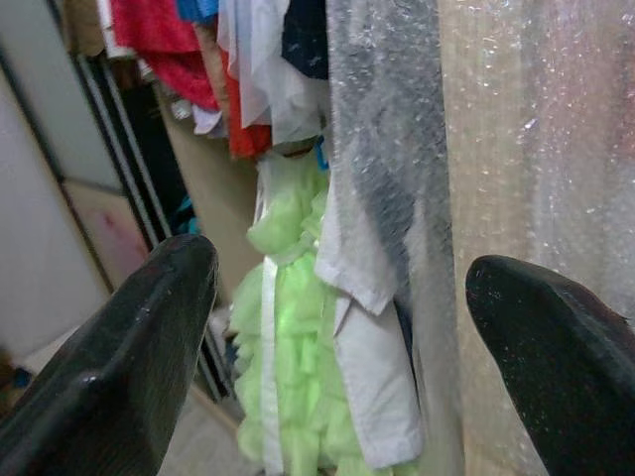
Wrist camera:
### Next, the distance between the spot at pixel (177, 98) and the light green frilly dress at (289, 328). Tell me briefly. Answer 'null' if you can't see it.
Around 439 mm.

